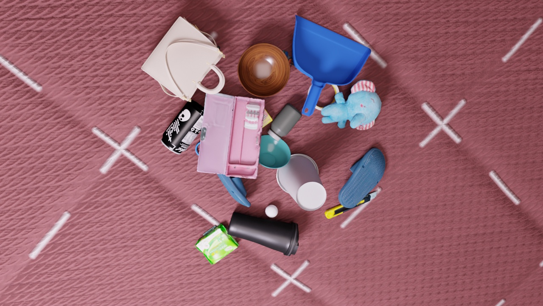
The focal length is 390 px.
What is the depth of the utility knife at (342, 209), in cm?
127.9
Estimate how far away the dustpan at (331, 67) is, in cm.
111.9
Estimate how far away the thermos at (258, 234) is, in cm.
122.6
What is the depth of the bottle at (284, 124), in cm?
116.1
